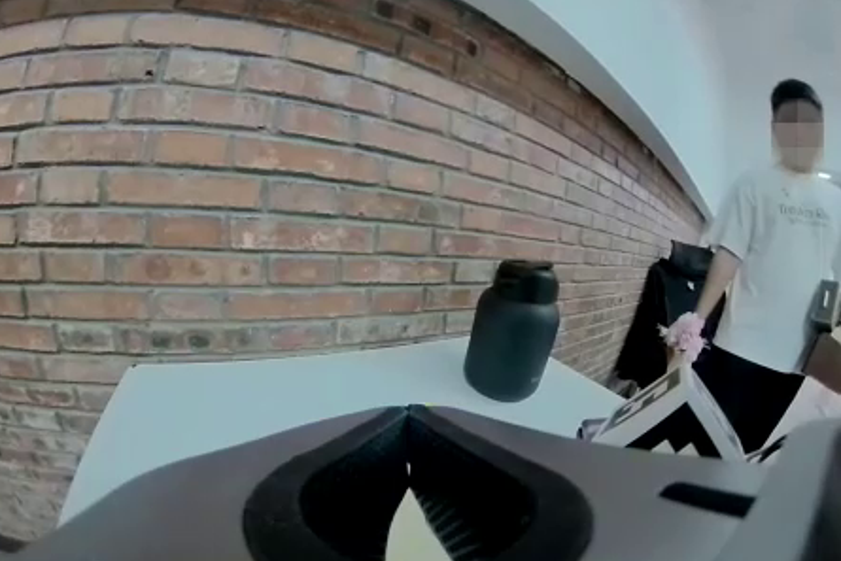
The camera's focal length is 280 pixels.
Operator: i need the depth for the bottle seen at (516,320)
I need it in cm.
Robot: 39.8
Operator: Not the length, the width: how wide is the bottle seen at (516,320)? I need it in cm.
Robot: 12.6
